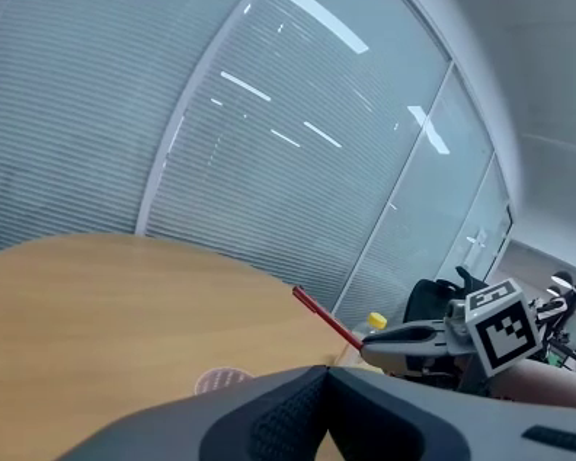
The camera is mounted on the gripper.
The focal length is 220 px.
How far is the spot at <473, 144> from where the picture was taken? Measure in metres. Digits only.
1.39

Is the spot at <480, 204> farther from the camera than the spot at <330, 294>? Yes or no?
yes

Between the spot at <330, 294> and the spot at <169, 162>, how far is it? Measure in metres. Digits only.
1.06

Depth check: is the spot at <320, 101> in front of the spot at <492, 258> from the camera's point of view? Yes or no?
yes

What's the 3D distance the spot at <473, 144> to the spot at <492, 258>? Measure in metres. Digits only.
2.15

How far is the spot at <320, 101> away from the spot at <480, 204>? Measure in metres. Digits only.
1.99

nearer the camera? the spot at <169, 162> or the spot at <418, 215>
spot at <169, 162>

